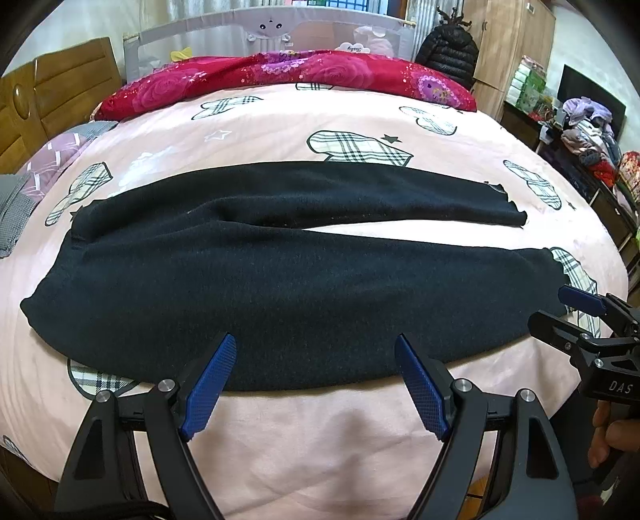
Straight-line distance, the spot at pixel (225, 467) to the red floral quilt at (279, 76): 39.9 in.
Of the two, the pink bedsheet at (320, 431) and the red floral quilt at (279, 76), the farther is the red floral quilt.
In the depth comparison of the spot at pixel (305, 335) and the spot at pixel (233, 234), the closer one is the spot at pixel (305, 335).
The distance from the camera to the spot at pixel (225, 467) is 5.1 in.
